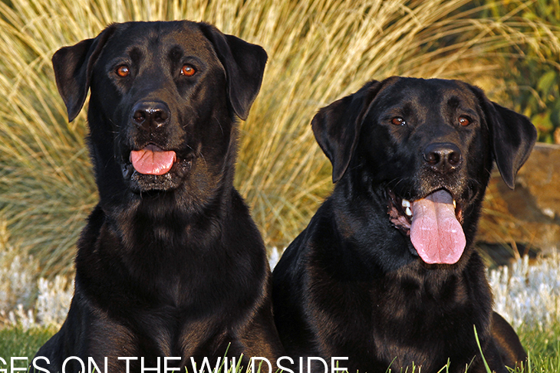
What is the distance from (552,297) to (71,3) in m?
3.09

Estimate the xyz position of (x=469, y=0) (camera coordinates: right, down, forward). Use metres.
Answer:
(1.22, -1.21, 5.58)

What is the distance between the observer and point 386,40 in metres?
4.99

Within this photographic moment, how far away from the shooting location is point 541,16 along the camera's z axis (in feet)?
19.0

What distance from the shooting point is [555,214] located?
513 cm

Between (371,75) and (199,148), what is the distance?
2.62 metres

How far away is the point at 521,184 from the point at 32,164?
2.86 m

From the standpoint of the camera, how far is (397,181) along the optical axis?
260cm

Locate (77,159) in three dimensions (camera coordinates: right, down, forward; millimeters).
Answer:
(-1137, -151, 4839)

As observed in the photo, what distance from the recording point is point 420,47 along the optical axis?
667 centimetres

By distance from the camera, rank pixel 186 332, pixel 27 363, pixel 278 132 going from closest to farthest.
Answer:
pixel 186 332, pixel 27 363, pixel 278 132

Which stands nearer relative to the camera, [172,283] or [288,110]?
[172,283]

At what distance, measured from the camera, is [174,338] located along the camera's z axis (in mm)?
2444

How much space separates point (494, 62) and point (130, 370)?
4.44 m

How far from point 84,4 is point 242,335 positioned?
298 centimetres

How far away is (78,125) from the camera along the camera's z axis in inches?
193

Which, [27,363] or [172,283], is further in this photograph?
[27,363]

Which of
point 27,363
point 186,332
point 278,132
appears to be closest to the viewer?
point 186,332

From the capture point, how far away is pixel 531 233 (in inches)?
205

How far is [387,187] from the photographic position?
263 cm

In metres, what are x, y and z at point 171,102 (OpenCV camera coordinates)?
(-0.32, -0.25, 2.52)

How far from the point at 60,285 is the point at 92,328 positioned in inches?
87.2

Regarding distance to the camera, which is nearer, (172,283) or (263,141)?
(172,283)
